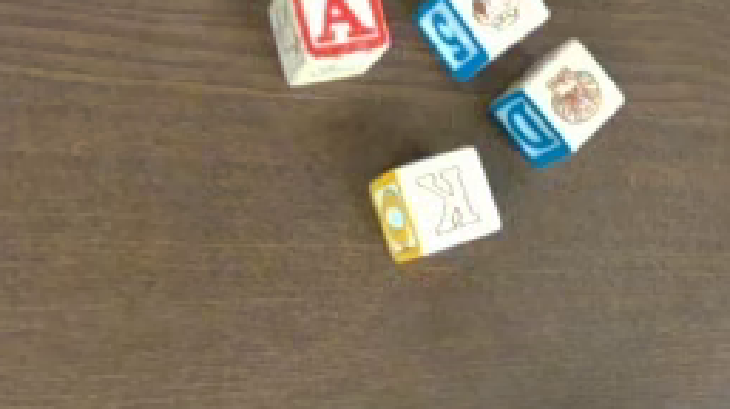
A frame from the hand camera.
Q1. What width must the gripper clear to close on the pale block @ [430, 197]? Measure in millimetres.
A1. roughly 38 millimeters

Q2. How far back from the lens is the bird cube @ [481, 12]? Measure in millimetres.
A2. roughly 322 millimeters

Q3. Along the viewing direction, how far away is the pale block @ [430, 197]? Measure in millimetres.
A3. roughly 307 millimeters

